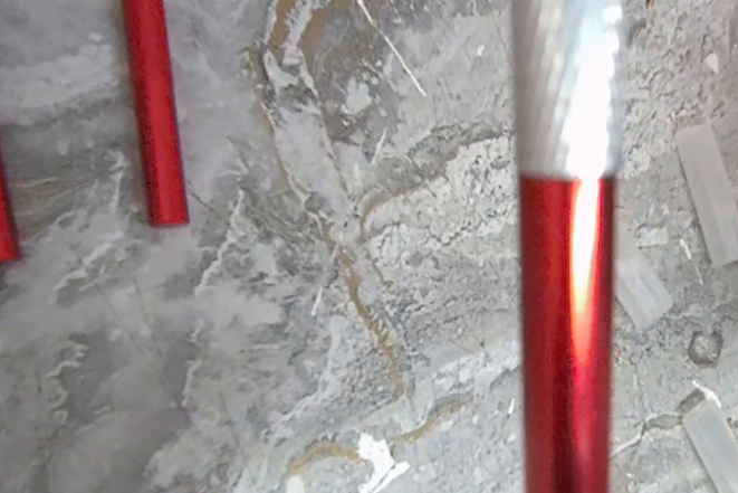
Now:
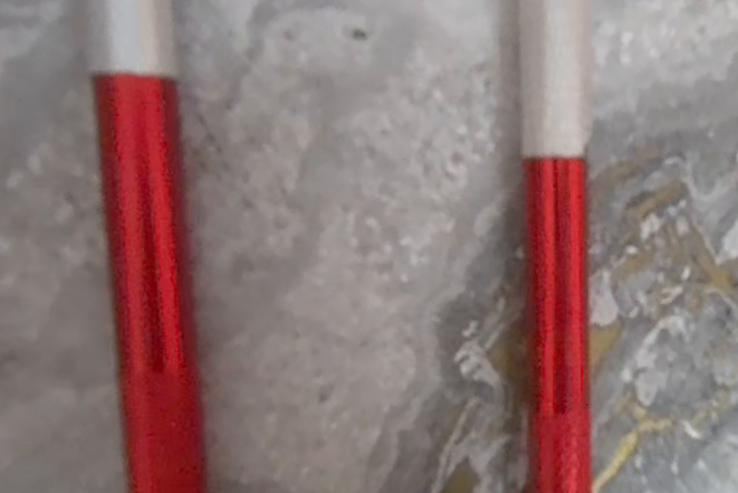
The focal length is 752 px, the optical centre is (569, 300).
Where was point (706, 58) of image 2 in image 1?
out of view
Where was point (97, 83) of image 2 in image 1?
out of view
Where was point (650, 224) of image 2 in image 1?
out of view
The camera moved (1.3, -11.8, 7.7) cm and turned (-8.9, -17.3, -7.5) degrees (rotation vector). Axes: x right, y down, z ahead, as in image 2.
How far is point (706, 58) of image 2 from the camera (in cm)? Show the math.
Match in image 1: out of view, so can't triangulate
Depth ≈ 9.4 cm
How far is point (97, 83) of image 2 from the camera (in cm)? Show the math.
Match in image 1: out of view, so can't triangulate
Depth ≈ 7.3 cm
